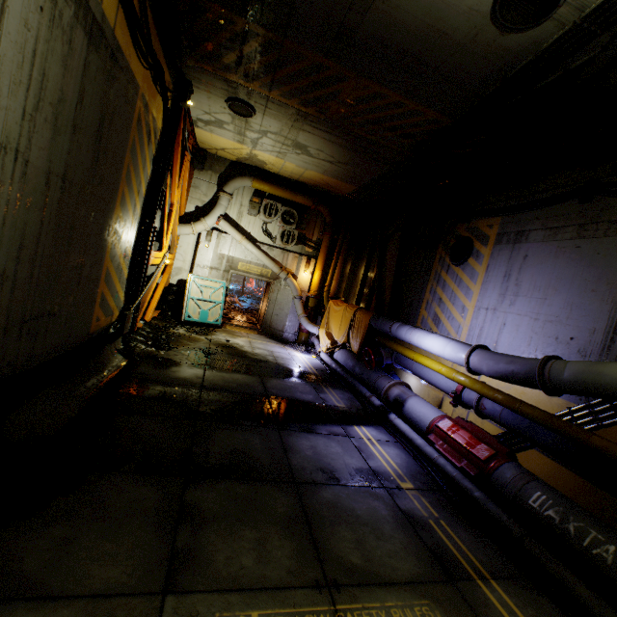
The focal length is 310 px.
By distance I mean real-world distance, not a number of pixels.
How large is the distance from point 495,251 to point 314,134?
5993 millimetres

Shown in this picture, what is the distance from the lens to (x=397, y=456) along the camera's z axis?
601 cm

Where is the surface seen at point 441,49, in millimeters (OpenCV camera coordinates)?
(2222, -4340, 5172)

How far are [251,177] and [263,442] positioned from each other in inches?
435

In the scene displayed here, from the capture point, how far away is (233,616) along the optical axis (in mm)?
2545

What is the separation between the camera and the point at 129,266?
704 centimetres

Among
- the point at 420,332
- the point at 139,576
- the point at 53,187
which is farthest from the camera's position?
the point at 420,332

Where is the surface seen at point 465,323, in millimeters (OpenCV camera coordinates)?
(4043, 386, 7961)

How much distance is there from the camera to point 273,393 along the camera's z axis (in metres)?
7.58

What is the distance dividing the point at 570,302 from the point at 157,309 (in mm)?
13099

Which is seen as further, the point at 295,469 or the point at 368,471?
the point at 368,471

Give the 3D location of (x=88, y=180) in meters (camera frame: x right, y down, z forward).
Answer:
(-3.06, -1.78, 4.29)

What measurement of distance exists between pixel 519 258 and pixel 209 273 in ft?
36.3

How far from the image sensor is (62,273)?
4168mm

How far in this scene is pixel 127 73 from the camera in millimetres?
4730

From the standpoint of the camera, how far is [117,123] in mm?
4766

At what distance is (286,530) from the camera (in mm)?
3553

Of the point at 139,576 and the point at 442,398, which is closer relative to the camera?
the point at 139,576

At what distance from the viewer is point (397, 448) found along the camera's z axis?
6336 mm

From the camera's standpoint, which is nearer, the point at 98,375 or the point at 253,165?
the point at 98,375

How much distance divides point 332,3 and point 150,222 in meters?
6.21

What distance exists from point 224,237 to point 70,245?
9.41 metres

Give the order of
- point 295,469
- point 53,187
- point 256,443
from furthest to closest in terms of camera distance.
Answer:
point 256,443
point 295,469
point 53,187
